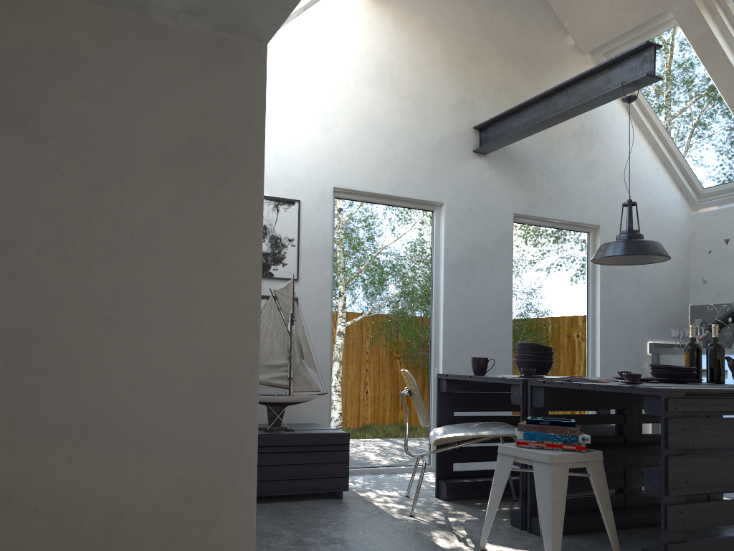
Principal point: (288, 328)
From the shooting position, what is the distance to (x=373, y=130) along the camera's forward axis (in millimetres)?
4767

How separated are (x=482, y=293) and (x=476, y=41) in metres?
2.08

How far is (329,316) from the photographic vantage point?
4.58m

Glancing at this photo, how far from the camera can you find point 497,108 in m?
5.22

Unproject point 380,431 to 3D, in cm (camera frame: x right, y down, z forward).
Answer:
(69, 79, 482)

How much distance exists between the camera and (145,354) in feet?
7.57

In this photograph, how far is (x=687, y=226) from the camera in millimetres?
6047

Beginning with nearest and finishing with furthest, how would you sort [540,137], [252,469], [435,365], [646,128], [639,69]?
[252,469], [639,69], [435,365], [540,137], [646,128]

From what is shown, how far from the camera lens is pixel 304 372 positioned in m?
4.00

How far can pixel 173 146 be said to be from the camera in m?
2.37

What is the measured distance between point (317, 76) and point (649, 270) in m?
3.60

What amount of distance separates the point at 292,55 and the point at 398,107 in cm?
93

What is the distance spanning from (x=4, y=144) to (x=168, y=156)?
0.56 m

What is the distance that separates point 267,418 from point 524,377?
175 cm

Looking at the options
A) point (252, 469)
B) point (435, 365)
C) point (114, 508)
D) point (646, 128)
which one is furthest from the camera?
point (646, 128)

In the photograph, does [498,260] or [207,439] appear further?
[498,260]

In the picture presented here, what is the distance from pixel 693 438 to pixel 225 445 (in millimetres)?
1945

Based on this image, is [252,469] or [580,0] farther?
[580,0]

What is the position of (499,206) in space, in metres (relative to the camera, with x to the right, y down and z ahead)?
(1.75, -1.02, 5.20)

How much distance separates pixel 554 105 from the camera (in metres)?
4.40

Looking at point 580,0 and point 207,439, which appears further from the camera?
point 580,0

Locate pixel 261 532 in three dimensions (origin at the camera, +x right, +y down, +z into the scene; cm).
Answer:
(-15, 100, 309)

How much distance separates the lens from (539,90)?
5398mm
